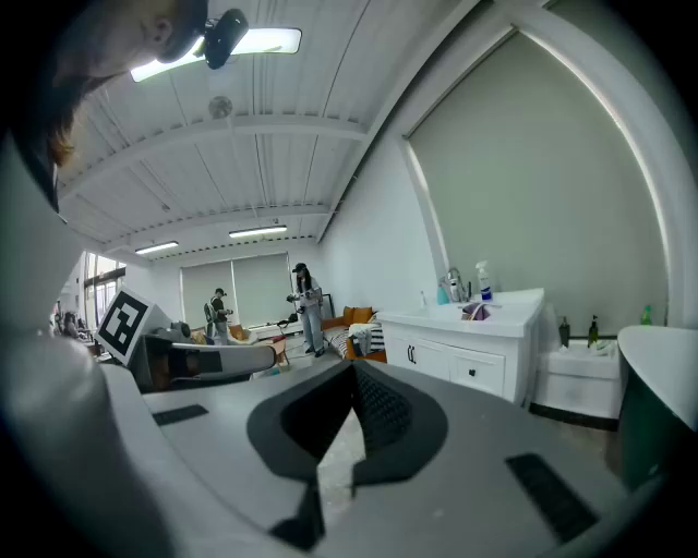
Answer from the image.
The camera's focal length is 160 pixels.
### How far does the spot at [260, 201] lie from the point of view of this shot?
That's 2575 millimeters.

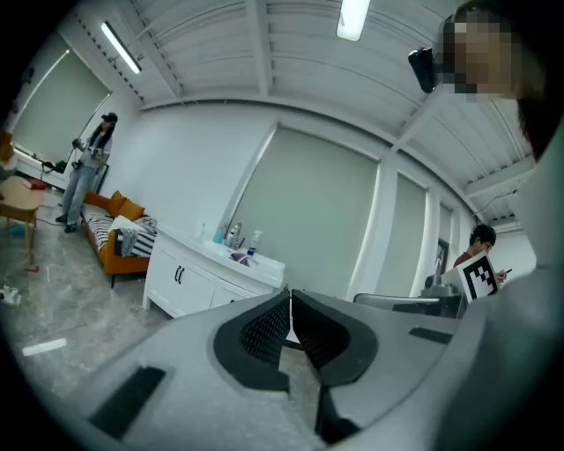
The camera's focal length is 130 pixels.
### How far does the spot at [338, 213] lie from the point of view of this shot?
That's 1496 millimeters.

